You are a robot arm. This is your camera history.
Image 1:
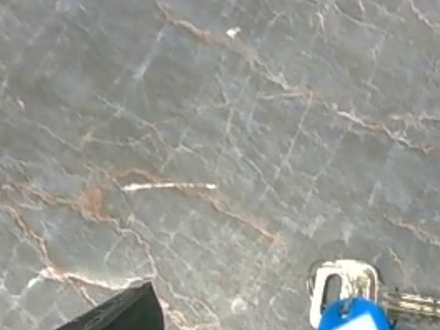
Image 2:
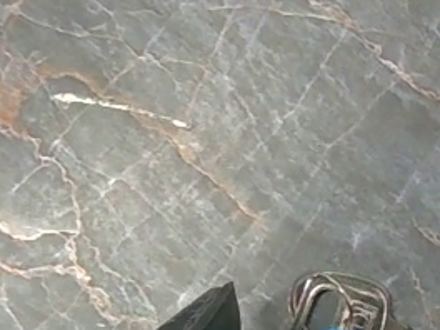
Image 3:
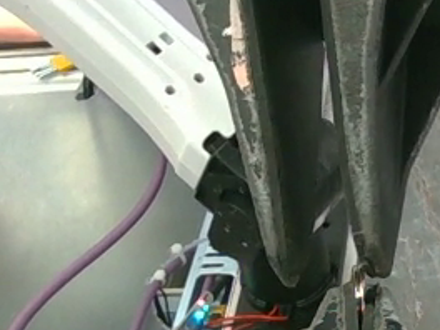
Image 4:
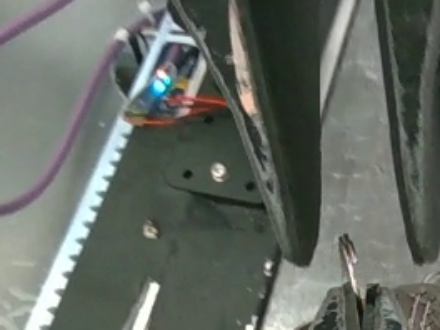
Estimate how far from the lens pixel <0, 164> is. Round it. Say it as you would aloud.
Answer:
forty-nine centimetres
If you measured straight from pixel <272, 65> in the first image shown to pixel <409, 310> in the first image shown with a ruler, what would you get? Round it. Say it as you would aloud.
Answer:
ten centimetres
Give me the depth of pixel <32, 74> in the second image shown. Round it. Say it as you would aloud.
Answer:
nineteen centimetres
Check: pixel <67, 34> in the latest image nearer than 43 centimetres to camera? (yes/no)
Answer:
no
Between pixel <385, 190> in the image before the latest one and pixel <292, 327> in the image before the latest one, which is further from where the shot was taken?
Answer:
pixel <292, 327> in the image before the latest one
